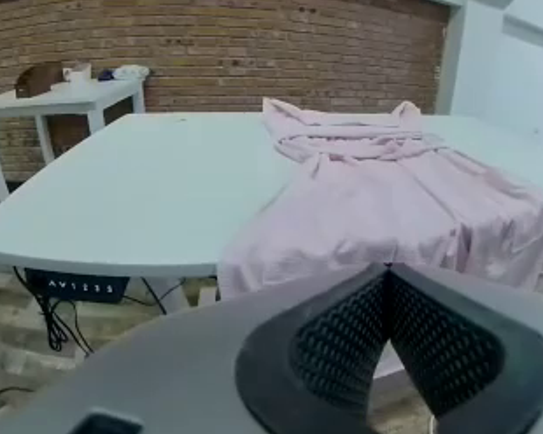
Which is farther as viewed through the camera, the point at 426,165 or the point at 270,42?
the point at 270,42

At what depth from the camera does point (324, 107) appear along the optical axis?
1.659 meters

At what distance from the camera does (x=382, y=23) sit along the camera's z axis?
132.1 cm

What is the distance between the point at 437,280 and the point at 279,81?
5.575ft

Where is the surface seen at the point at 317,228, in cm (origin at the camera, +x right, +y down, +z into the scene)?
(5.0, 1.4, 30.3)

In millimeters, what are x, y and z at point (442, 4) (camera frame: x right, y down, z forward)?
(1118, -1512, 1198)

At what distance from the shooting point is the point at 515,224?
0.923 ft

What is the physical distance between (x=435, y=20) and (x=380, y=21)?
46.6cm

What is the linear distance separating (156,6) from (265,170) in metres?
1.523

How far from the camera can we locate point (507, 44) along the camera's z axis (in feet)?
4.336

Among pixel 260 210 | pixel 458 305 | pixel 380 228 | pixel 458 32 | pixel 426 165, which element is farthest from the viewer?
pixel 458 32

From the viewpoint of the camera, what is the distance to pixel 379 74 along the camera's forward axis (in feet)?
5.018

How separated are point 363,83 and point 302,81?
43.1 cm

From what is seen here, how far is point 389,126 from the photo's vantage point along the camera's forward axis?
613 millimetres

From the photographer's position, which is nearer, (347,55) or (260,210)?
(260,210)

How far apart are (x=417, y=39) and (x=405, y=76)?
29.6 centimetres

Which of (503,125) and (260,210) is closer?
(260,210)

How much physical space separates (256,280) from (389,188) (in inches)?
8.83

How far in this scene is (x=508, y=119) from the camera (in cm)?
176.1

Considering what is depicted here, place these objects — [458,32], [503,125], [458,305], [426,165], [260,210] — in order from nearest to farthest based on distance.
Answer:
[458,305]
[260,210]
[426,165]
[458,32]
[503,125]

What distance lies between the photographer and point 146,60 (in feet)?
4.771

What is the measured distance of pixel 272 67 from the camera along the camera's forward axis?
1503mm

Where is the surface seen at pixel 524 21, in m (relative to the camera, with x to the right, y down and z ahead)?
(2.035, -1.593, 1.097)
